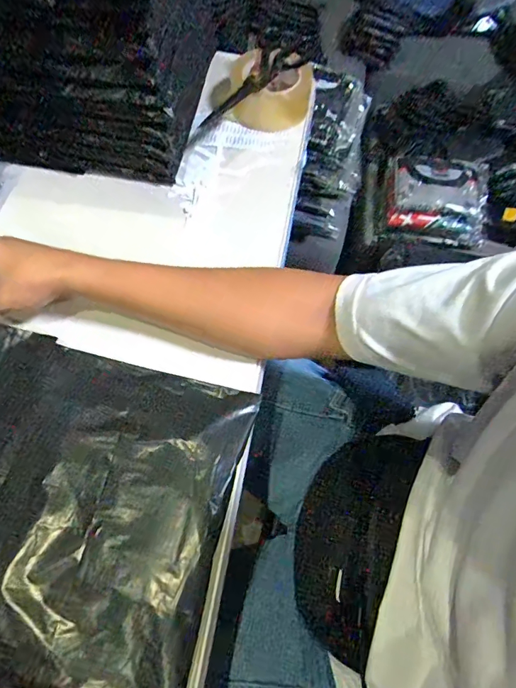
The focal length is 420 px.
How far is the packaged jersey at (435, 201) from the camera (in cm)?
104.6
